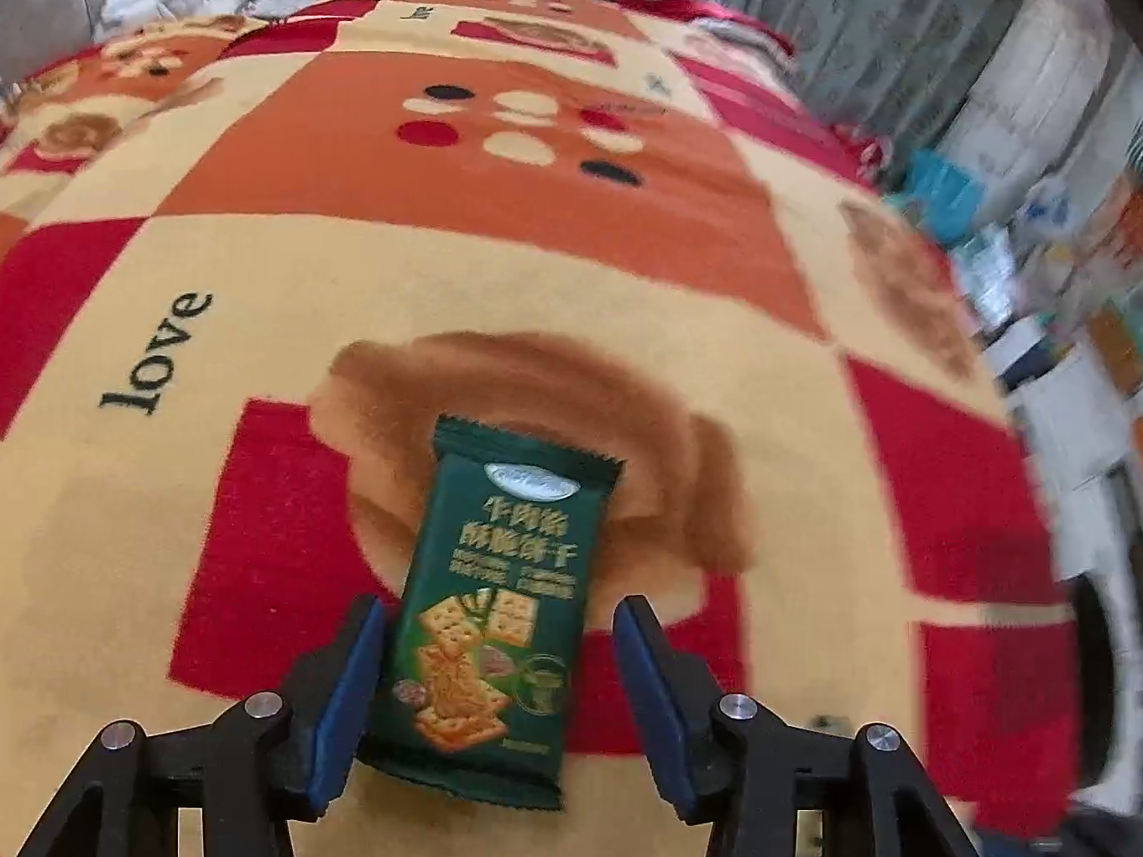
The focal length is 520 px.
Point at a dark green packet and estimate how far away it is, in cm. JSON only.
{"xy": [475, 676], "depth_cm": 10.9}
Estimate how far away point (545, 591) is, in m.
0.121
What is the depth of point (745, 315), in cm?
19.9
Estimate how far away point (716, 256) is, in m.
0.216
